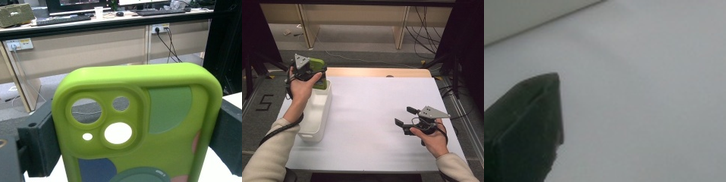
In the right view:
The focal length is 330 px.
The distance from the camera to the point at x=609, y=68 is 326 mm.
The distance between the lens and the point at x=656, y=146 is 243 mm.
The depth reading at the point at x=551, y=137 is 89 mm.
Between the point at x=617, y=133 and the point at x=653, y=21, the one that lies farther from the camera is the point at x=653, y=21.
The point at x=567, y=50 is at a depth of 362 mm.
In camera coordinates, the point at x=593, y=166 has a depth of 239 mm.
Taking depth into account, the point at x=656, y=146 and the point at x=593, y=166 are 47 mm apart.
